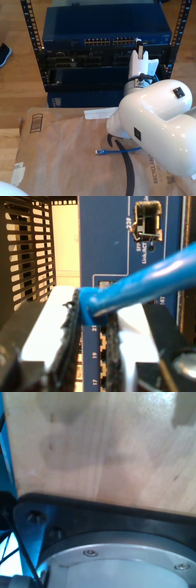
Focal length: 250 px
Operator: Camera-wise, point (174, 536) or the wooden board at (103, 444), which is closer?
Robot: the wooden board at (103, 444)
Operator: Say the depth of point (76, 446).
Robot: 0.111 m
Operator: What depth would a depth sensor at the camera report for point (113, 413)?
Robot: 0.098 m
